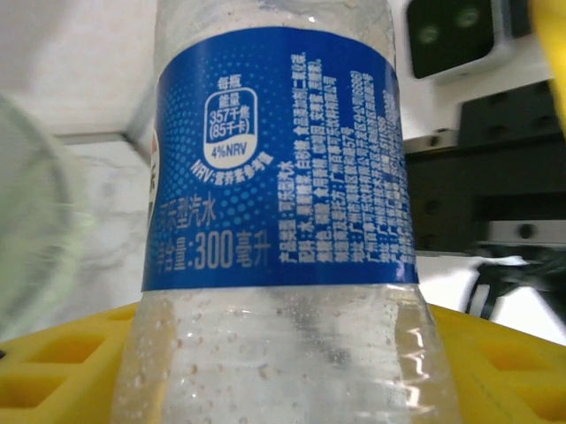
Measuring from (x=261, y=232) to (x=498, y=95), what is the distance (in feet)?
0.436

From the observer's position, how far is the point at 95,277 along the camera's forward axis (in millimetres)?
502

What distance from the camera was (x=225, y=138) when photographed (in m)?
0.056

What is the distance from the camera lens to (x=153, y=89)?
76.1 cm

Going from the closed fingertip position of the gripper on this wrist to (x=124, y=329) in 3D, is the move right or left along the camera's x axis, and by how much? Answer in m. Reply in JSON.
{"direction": "left", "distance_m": 0.034}

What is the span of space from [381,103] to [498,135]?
3.74 inches

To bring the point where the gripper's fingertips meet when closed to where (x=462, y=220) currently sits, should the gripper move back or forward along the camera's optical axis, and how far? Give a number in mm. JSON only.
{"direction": "forward", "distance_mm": 39}

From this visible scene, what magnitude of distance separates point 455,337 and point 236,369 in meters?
0.049

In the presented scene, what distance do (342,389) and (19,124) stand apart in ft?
0.904

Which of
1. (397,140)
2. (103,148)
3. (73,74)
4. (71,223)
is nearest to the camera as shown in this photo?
(397,140)

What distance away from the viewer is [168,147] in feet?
0.205

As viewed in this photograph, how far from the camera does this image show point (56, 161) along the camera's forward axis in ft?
0.735

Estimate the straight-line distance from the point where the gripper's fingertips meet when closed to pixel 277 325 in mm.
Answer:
50

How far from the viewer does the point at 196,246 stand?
0.054 meters

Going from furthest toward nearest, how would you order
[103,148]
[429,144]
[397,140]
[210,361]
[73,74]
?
[103,148] → [73,74] → [429,144] → [397,140] → [210,361]

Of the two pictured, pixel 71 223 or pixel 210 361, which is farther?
pixel 71 223

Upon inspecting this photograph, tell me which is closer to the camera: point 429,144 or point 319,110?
point 319,110

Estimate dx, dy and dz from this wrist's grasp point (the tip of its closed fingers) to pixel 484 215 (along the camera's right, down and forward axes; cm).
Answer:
(7.9, -2.8, 4.1)

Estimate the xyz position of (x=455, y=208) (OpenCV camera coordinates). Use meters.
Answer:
(0.070, -0.001, 0.138)

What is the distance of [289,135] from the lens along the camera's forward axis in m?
0.053

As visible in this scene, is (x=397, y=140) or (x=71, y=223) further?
(x=71, y=223)

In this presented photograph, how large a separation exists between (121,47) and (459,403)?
2.380 feet

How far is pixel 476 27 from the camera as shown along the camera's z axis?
15.3cm

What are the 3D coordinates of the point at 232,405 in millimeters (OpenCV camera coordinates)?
(-6, 24, 42)

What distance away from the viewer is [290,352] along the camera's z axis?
0.149 ft

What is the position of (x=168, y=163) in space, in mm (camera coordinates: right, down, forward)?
(-20, -8, 62)

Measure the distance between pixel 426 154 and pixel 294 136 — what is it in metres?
0.127
